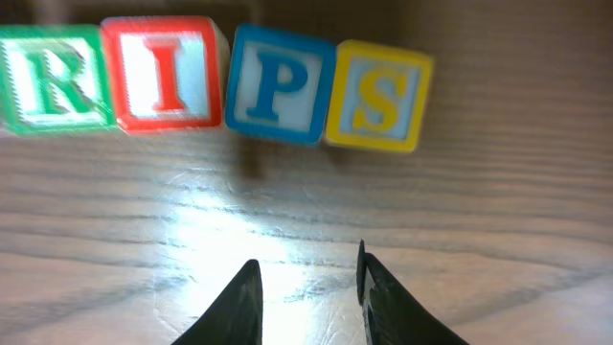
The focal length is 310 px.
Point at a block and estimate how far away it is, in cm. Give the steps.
Position in the image: (381, 77)
Endpoints: (372, 148), (386, 47)
Apparent size = √((386 - 372)² + (148 - 47)²) = 102 px
Real size ≈ 3.0 cm
Distance from the camera = focal length · real size / apparent size = 310 · 3.0 / 102 = 9.1 cm
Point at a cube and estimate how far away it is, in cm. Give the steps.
Position in the image: (54, 84)
Endpoints: (54, 27), (59, 131)
Apparent size = √((59 - 54)² + (131 - 27)²) = 104 px
Real size ≈ 2.8 cm
Distance from the camera = focal length · real size / apparent size = 310 · 2.8 / 104 = 8.3 cm
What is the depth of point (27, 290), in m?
0.13
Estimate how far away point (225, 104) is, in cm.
9.1
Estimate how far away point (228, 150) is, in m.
0.12
